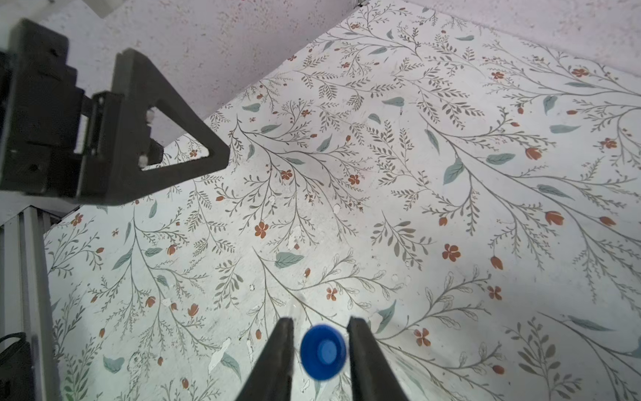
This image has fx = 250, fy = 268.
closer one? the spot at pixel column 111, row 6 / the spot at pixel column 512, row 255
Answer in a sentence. The spot at pixel column 111, row 6 is closest.
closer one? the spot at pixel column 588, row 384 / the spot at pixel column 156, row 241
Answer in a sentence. The spot at pixel column 588, row 384 is closest.
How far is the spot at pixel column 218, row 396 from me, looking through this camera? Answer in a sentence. The camera is 23.0 cm from the spot at pixel column 218, row 396.
